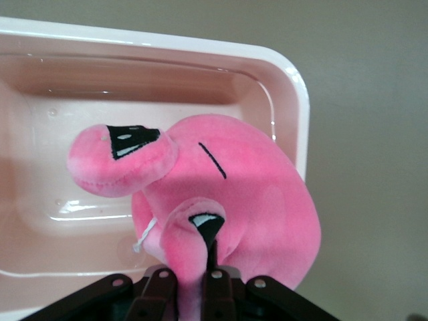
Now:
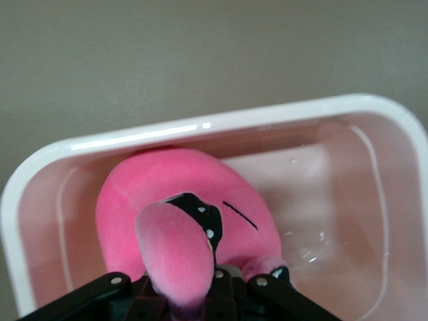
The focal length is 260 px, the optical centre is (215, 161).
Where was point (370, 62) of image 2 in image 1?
[291, 46]
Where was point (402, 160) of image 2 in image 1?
[290, 114]
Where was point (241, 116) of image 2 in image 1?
[163, 38]
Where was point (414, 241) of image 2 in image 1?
hidden
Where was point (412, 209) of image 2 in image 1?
[291, 154]
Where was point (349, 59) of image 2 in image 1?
[274, 39]
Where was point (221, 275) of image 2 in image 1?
on the gripper
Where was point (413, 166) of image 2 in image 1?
[296, 118]
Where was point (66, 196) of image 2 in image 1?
out of view
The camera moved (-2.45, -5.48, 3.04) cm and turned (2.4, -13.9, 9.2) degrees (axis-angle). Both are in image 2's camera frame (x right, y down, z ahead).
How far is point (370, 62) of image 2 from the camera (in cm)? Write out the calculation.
Same point in image 1: (291, 46)
Lens distortion: small
Corrected for the turn = (291, 46) rotated by (-2.4, 13.9, -9.2) degrees = (342, 32)
Disparity in y = 32 - 62 = -30 px
Pixels from centre = 32 - 161 = -129 px
Depth = (focal length × move down - pixels from centre × move ahead) / disparity = (260 × (-5.48) - (-129) × 3.04) / (-30) = (-1424.8 - (-392.16)) / (-30) = -1032.64 / (-30) = 34.4 cm
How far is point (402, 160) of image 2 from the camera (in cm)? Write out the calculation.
Same point in image 1: (290, 114)
Lens distortion: small
Corrected for the turn = (290, 114) rotated by (-2.4, 13.9, -9.2) degrees = (355, 103)
Disparity in y = 103 - 160 = -57 px
Pixels from centre = 103 - 161 = -58 px
Depth = (focal length × move down - pixels from centre × move ahead) / disparity = (260 × (-5.48) - (-58) × 3.04) / (-57) = (-1424.8 - (-176.32)) / (-57) = -1248.48 / (-57) = 21.9 cm
